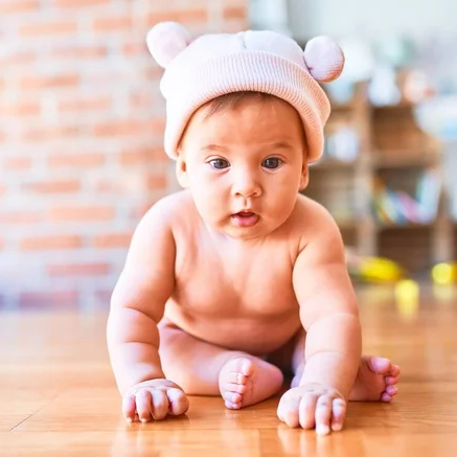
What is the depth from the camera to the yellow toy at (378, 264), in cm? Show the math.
Edges: (345, 257), (404, 274)
Actual size across the line of sight ≈ 39.0 cm
Apparent size = sqrt((404 - 345)^2 + (274 - 257)^2) = 61 px
Focal length ≈ 730 px
Distance from the camera = focal length * actual size / apparent size = 730 * 39.0 / 61 = 466.7 cm
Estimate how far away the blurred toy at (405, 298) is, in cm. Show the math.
Edges: (407, 278), (407, 319)
Actual size across the line of sight ≈ 17.4 cm
Apparent size = 319 - 278 = 41 px
Distance from the camera = focal length * actual size / apparent size = 730 * 17.4 / 41 = 309.8 cm
